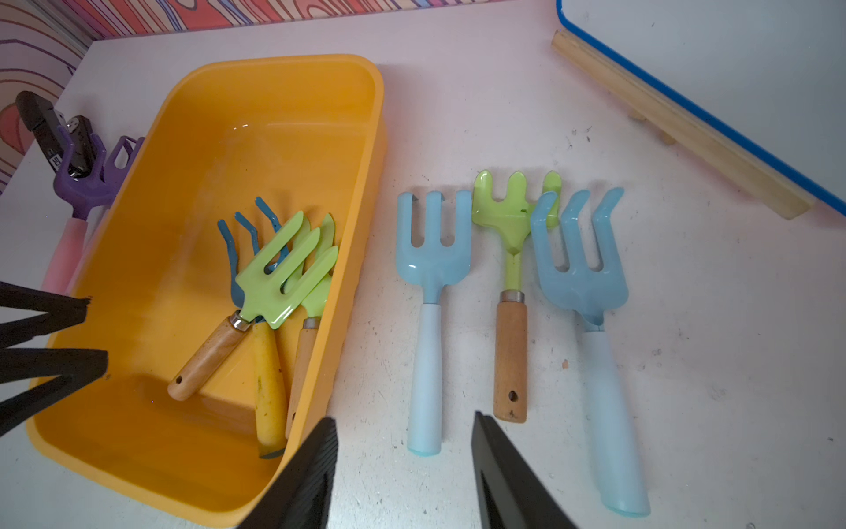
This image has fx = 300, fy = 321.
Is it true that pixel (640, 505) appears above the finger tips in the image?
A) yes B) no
B) no
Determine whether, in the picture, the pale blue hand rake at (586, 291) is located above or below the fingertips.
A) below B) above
B) above
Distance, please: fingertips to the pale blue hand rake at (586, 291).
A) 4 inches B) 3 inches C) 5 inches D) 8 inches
D) 8 inches
